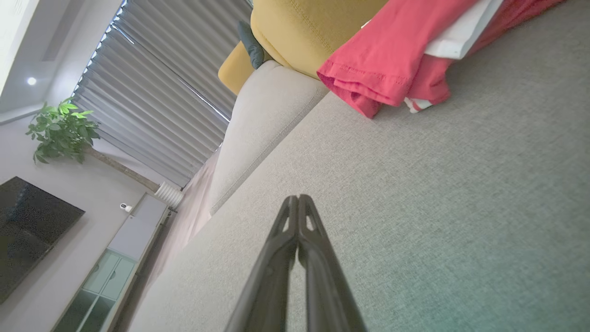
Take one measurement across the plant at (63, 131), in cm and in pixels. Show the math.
True size ≈ 68.3 cm
Edge pixels: (63, 101), (63, 156)
Apparent size = 156 - 101 = 55 px
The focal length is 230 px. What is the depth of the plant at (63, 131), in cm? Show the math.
Distance = focal length · true size / apparent size = 230 · 68.3 / 55 = 285.6 cm
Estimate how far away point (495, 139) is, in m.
0.143
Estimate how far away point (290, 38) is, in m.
0.625
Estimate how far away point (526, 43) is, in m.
0.161
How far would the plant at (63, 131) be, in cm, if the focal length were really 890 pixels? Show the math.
Distance = focal length · true size / apparent size = 890 · 68.3 / 55 = 1105.2 cm
